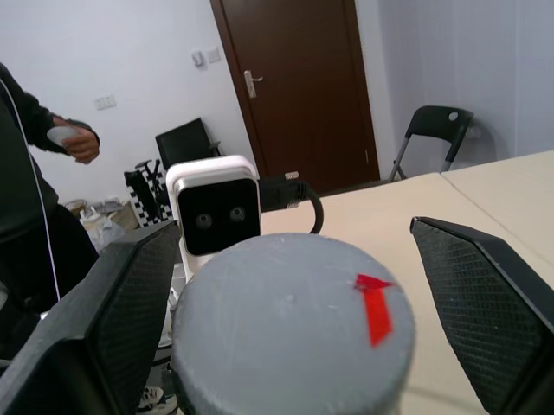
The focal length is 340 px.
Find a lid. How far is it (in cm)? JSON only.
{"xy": [289, 319], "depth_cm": 6.6}
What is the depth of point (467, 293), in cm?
7.4
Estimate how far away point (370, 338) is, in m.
0.067
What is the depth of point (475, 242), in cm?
7.4
